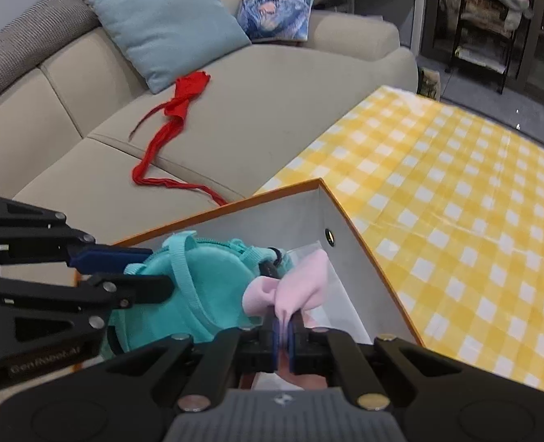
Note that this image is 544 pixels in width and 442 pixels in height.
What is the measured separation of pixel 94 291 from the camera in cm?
12.3

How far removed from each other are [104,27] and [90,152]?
1.443ft

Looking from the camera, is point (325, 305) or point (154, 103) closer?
point (325, 305)

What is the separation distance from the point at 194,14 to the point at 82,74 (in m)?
0.40

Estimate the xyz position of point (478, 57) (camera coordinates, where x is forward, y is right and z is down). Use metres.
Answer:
(1.592, 1.441, -1.209)

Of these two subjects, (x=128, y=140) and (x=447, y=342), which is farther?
(x=128, y=140)

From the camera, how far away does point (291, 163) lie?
53.7 centimetres

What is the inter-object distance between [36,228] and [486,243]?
0.52 meters

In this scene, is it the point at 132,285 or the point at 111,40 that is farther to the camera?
the point at 111,40

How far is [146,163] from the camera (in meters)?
0.56

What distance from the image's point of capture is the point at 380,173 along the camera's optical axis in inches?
19.49

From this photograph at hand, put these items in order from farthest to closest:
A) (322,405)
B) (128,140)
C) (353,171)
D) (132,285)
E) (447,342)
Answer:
(128,140)
(353,171)
(447,342)
(132,285)
(322,405)

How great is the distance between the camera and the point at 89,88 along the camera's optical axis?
748 mm

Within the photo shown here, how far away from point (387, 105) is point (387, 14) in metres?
1.84

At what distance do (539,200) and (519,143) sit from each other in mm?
200

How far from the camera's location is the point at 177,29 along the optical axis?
786 millimetres

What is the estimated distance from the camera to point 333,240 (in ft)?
1.17

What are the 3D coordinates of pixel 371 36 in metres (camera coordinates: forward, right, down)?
(0.909, 0.343, -0.662)

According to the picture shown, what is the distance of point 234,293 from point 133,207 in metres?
0.39

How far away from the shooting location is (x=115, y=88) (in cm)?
80.5

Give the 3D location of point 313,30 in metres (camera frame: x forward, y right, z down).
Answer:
(0.981, 0.145, -0.713)

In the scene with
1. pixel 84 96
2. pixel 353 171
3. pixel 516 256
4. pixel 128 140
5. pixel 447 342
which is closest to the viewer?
pixel 447 342

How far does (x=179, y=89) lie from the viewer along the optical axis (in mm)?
719
